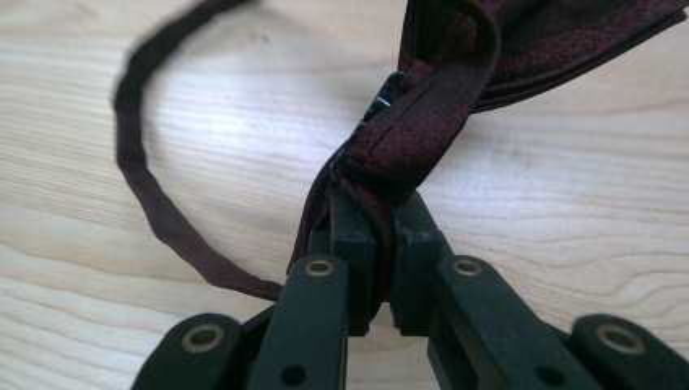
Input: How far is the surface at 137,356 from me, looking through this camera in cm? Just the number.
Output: 15
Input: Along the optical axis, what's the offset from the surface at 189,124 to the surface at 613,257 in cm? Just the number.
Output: -2
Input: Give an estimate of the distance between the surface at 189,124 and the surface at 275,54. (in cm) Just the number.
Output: 5
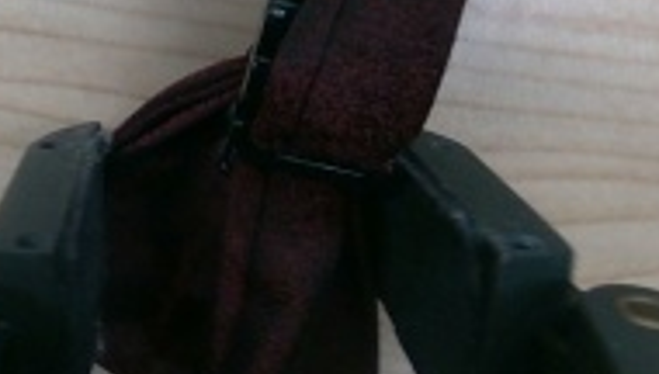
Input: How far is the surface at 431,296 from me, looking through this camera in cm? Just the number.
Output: 8
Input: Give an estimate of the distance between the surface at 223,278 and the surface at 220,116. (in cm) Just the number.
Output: 2
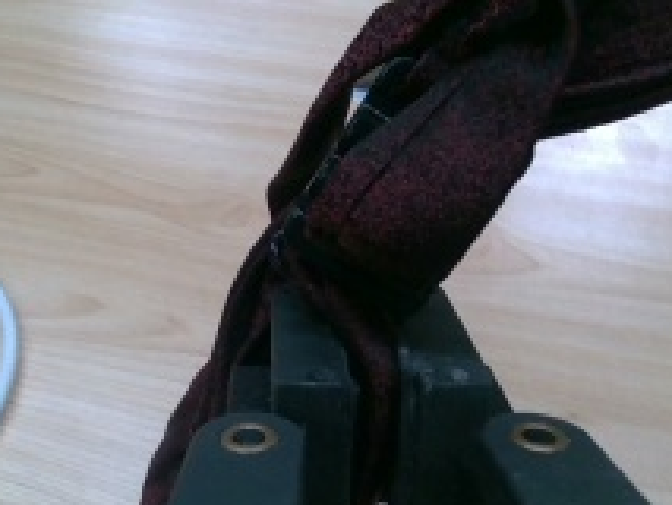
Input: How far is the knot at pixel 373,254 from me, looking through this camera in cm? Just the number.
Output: 9
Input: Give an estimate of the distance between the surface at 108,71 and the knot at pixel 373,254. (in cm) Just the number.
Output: 32
